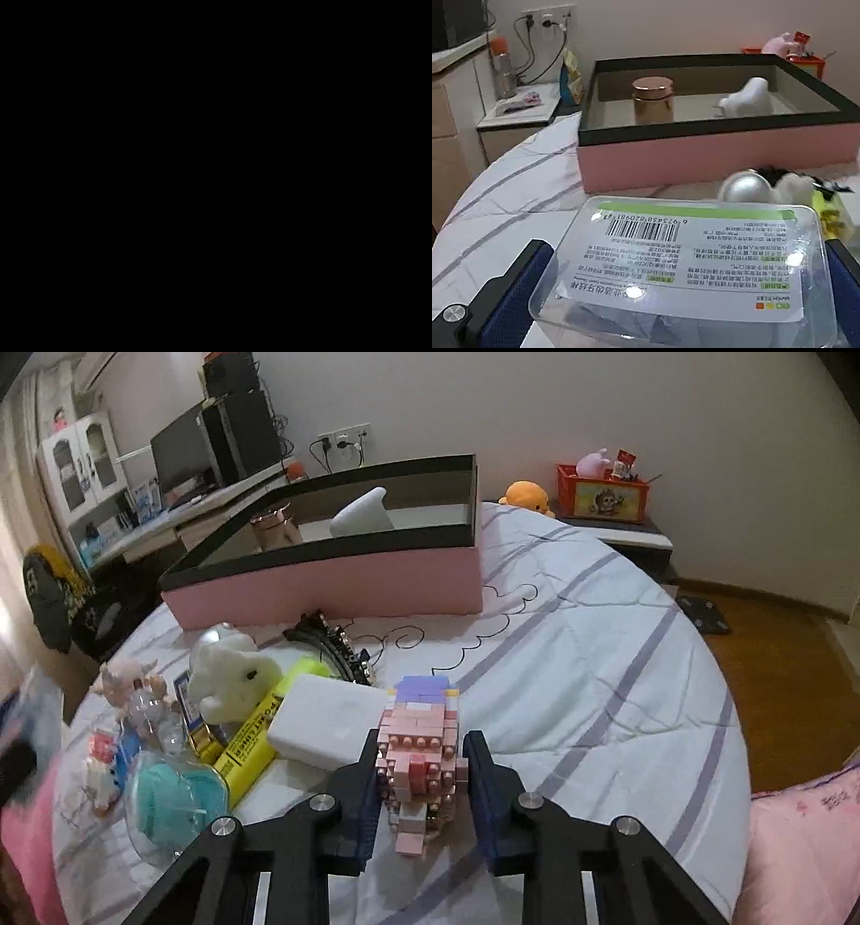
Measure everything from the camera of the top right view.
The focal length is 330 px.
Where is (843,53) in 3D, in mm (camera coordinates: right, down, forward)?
(1010, -613, 1426)

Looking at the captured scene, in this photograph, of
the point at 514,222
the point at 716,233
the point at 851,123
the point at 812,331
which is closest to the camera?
the point at 812,331

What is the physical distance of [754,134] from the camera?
0.281 m

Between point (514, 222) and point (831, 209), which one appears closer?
point (831, 209)

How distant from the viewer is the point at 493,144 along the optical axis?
1.182m

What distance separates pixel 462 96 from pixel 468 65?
5.15 inches

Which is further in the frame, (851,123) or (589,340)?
(851,123)

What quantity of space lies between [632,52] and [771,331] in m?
1.453

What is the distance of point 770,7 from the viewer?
1.308 metres

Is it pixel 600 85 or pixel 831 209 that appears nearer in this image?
pixel 831 209

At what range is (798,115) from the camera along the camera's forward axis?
27.7 centimetres

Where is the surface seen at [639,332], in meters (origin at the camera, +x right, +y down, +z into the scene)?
(-0.002, 0.041, 0.080)

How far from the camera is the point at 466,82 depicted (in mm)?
1058

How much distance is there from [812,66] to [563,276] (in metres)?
1.440

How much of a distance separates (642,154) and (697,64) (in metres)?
0.250

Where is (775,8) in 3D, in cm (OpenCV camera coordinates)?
(57.7, -75.2, 130.9)

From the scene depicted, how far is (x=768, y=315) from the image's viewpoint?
0.259ft

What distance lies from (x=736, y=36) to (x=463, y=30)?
1.169 meters

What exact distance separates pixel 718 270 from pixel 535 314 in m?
0.054

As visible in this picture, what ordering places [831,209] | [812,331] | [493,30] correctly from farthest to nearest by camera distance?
[493,30] → [831,209] → [812,331]

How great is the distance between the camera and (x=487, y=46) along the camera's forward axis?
3.975 ft

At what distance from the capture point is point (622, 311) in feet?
0.283

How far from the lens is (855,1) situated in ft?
4.171
